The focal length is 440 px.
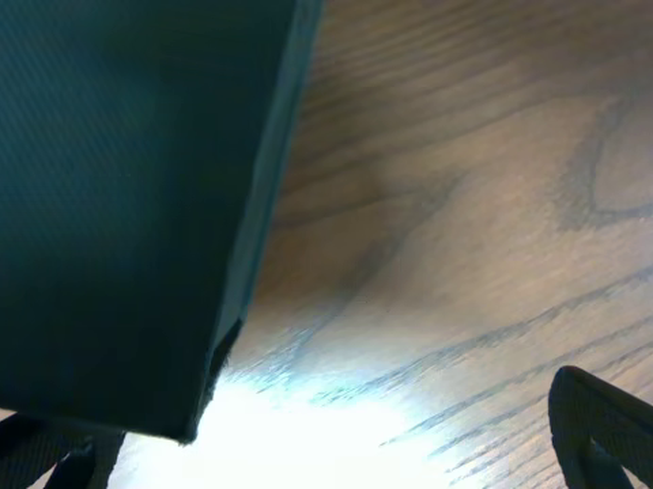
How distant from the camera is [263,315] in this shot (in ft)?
0.52

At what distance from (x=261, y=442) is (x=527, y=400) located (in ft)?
0.33

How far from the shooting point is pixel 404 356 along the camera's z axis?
0.16m

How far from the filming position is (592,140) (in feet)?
0.58

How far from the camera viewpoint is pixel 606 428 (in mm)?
71

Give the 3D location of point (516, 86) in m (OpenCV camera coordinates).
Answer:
(0.076, -0.063, 0.175)

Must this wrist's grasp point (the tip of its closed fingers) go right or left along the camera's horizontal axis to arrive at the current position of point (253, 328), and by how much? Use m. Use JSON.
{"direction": "left", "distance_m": 0.027}

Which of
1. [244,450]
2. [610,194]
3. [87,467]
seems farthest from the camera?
[610,194]

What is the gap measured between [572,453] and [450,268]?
3.58 inches

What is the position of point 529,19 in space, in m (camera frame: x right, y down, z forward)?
(0.083, -0.091, 0.177)

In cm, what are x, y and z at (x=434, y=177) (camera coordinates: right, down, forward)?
(4.2, -2.6, 16.9)

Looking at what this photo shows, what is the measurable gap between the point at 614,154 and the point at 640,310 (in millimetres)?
64

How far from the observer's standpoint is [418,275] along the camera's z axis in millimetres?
166

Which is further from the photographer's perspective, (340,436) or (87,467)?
(340,436)

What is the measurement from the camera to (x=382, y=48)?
0.555ft

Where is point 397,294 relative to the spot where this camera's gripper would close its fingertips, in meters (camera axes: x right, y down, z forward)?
(0.026, -0.016, 0.070)

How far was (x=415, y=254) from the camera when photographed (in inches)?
6.56

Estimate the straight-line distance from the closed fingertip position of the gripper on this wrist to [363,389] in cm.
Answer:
7.1

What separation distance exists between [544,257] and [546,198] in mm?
23

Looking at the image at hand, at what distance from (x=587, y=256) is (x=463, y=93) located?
0.08 m

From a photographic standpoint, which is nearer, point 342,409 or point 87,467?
point 87,467

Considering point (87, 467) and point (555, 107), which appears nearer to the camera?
point (87, 467)

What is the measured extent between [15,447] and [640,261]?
0.21m

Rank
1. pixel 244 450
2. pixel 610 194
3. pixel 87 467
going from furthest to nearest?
pixel 610 194, pixel 244 450, pixel 87 467

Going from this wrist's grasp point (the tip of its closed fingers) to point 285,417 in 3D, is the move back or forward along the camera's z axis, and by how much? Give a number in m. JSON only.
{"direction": "forward", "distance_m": 0.064}

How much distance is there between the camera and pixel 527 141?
0.571 feet

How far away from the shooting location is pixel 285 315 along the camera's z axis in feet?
0.53
